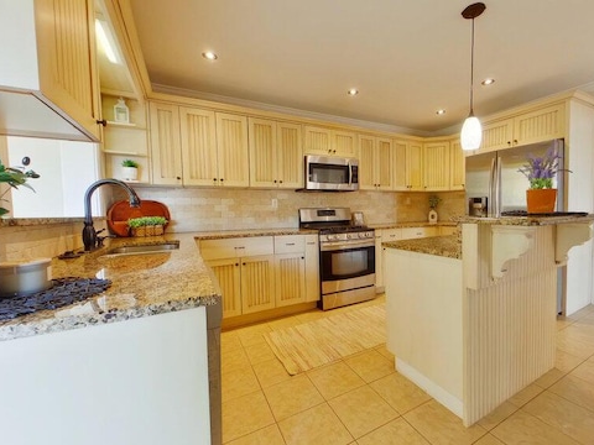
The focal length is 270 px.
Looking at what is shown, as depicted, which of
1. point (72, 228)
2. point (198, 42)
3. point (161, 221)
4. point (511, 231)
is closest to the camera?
point (511, 231)

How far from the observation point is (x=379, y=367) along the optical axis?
1.95 metres

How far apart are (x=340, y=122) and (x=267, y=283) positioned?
2.46 metres

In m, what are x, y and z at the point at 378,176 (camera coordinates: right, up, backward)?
(1.20, 0.67, -3.79)

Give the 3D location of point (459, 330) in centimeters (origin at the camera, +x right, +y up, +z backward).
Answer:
(90, -60, -139)

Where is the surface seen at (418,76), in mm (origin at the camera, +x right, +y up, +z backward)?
(1256, 1486, -2616)

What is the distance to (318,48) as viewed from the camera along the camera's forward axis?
228 centimetres

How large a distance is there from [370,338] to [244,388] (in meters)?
1.14

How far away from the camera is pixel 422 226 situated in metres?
3.81

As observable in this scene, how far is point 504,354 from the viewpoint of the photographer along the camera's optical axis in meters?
1.46

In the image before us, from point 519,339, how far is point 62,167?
3.44 metres

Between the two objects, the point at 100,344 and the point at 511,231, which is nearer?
the point at 100,344

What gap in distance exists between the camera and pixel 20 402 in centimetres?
68

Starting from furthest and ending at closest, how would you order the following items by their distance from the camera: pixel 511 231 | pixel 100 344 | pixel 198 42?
pixel 198 42 → pixel 511 231 → pixel 100 344

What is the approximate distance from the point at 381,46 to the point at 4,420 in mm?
2759

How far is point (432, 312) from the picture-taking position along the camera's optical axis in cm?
155

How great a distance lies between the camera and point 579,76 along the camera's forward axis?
2435 mm

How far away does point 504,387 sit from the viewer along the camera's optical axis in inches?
58.2

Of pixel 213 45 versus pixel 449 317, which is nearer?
pixel 449 317

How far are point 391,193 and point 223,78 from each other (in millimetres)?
2849

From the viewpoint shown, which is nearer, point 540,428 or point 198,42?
point 540,428

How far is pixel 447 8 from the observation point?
1.69 m

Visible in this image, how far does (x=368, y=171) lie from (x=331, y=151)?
636mm
